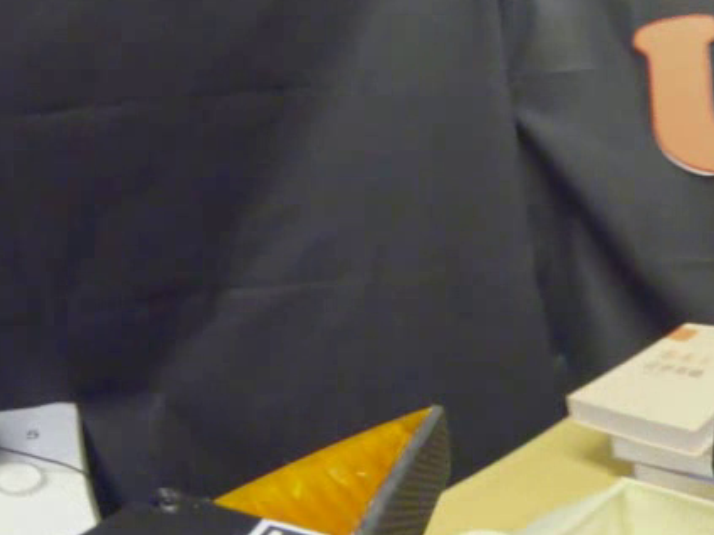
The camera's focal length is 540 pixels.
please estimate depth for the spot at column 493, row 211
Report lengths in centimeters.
98.5
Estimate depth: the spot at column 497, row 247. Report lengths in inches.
39.3
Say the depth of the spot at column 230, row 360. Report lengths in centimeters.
93.0
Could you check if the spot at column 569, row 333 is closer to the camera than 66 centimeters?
No
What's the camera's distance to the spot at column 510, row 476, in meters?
0.604
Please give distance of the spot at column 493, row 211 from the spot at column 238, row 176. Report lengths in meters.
0.472
